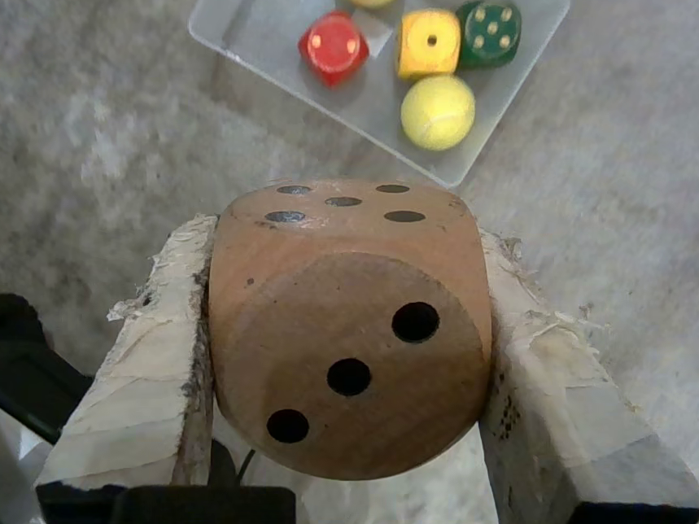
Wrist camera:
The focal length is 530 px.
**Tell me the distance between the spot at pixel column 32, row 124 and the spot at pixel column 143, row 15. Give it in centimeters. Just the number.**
15.5

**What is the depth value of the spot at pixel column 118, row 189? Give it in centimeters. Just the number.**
51.1

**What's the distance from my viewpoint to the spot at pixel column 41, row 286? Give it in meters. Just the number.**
0.523

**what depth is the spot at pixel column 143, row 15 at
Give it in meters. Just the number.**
0.485

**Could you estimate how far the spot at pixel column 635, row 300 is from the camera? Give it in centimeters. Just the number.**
56.8

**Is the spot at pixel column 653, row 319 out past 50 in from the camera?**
No.

